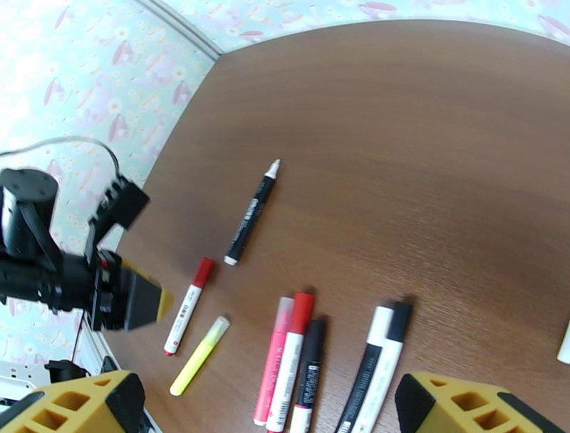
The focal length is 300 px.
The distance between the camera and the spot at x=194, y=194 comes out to 46 centimeters.
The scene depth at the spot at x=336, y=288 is 27 centimeters.
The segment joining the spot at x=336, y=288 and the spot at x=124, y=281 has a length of 20 centimeters.
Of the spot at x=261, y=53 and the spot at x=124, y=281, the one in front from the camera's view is the spot at x=124, y=281.
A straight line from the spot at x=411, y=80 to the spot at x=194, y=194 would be 36 centimeters long.
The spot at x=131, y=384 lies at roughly 8 centimeters from the camera.
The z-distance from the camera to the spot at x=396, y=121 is 29 centimeters.
